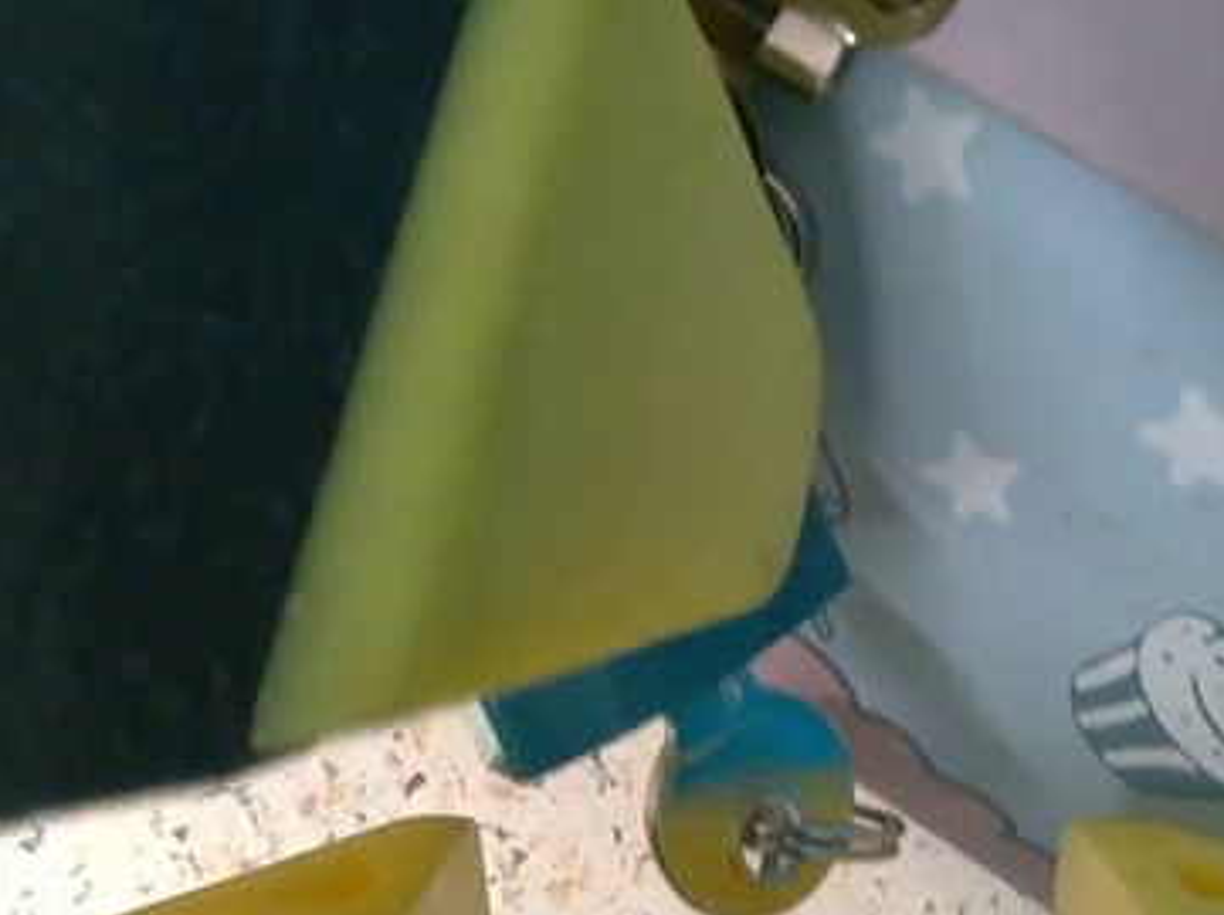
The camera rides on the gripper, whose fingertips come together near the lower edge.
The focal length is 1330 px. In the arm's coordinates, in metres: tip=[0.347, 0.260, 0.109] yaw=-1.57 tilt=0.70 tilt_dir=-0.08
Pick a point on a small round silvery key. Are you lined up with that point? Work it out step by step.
Small round silvery key: at (747, 825)
Where the gripper would land if lowered straight down: (770, 882)
Error right in the image ≈ -0.002 m
Error up in the image ≈ 0.004 m
Image right, in the arm's axes = (cos(yaw), sin(yaw)) = (cos(-1.57), sin(-1.57)) = (0.001, -1.000)
Image up, in the arm's axes = (-sin(yaw), cos(yaw)) = (1.000, 0.001)
Move = error right · image right + error up · image up = -0.002 · (0.001, -1.000) + 0.004 · (1.000, 0.001) = (0.004, 0.002) m
New position = tip + move = (0.347, 0.260) + (0.004, 0.002) = (0.351, 0.262) m
Length of the move = √(0.004² + 0.002²) = 0.004 m
Lined up (within 0.02 m)? 0.004 < 0.02, so yes
